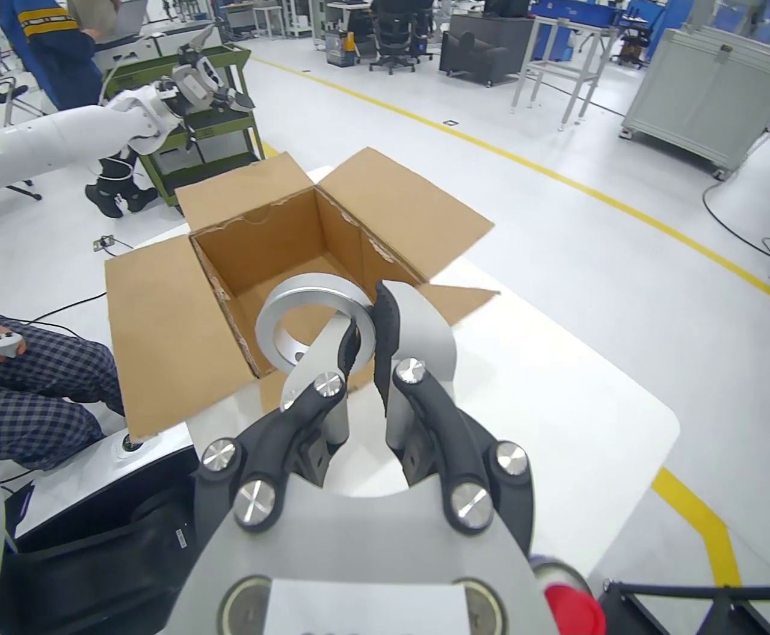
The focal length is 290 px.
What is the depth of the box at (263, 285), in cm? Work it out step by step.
Real size ~ 48.3 cm
Opposite edges: (112, 337), (478, 214)
Size in pixels = sqrt((478 - 112)**2 + (337 - 214)**2) = 386 px
Distance = focal length * real size / size in pixels = 290 * 48.3 / 386 = 36.3 cm
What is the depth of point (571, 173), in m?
2.026
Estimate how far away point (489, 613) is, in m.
0.043
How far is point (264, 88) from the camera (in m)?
3.369
